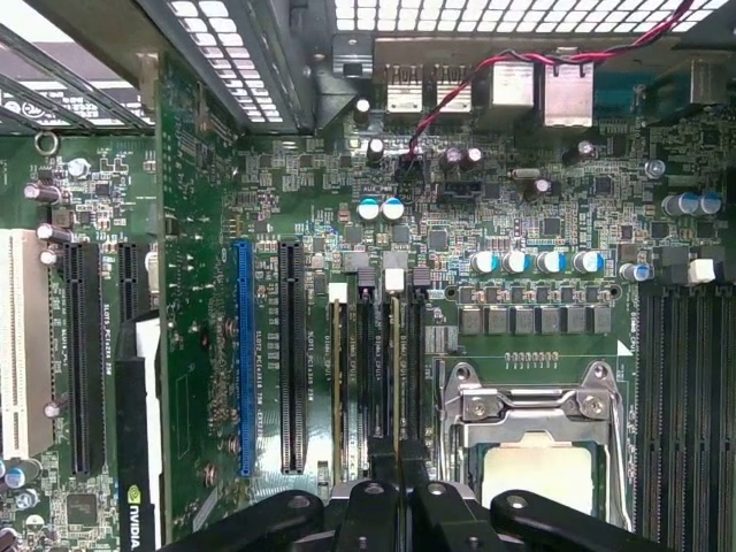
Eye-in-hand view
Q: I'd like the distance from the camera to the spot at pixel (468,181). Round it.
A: 0.18 m
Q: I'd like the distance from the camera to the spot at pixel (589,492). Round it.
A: 0.18 m
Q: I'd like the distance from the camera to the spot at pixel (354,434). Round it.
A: 0.18 m
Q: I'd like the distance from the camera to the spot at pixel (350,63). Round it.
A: 0.15 m
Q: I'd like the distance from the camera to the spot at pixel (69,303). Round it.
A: 0.17 m
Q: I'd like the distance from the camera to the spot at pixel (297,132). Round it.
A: 0.18 m
